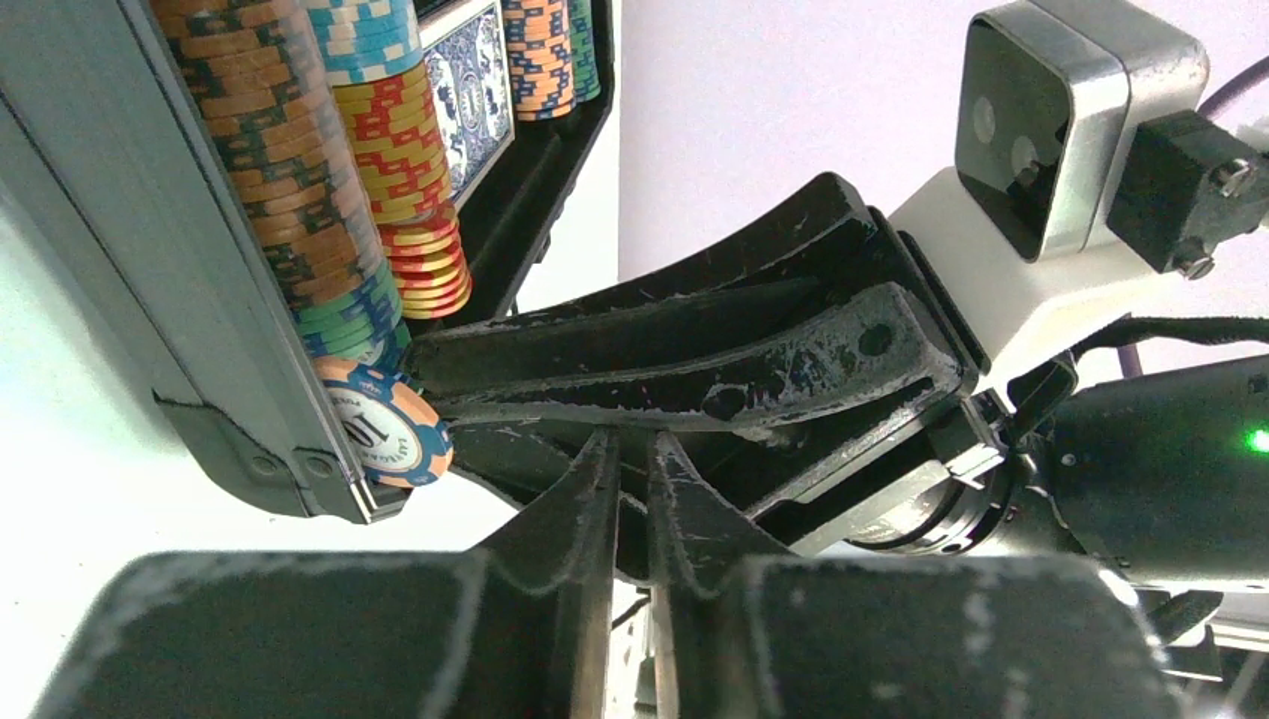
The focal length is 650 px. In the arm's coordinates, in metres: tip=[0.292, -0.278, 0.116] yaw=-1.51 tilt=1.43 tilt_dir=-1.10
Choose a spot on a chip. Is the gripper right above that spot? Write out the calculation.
Chip: pixel (398, 433)
Spot straight below the gripper: (632, 442)
Gap right in the picture ≈ -0.012 m
Gap up in the picture ≈ 0.005 m
Picture right, in the arm's axes = (cos(yaw), sin(yaw)) = (cos(-1.51), sin(-1.51)) = (0.061, -0.998)
Picture up, in the arm's axes = (-sin(yaw), cos(yaw)) = (0.998, 0.061)
Move = gap right × picture right + gap up × picture up = -0.012 × (0.061, -0.998) + 0.005 × (0.998, 0.061) = (0.004, 0.012) m
Goal = tip + move = (0.292, -0.278) + (0.004, 0.012) = (0.296, -0.266) m
Distance to move = √(0.004² + 0.012²) = 0.013 m
Lined up (within 0.02 m)? 0.013 < 0.02, so yes
